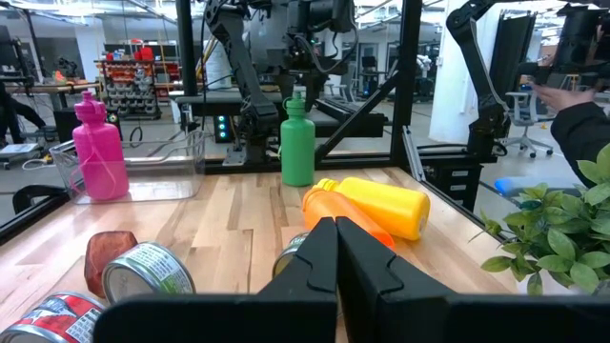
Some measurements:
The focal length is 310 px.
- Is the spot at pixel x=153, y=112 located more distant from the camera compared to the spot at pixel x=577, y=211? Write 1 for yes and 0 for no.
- 1
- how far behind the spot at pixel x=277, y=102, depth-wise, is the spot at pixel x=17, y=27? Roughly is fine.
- 287 centimeters
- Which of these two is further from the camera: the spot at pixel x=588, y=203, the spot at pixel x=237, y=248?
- the spot at pixel x=237, y=248
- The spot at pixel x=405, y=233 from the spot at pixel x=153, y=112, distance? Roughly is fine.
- 434 centimeters
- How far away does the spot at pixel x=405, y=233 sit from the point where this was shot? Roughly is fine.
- 44 centimeters
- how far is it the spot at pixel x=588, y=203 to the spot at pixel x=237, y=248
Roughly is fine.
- 40 centimeters
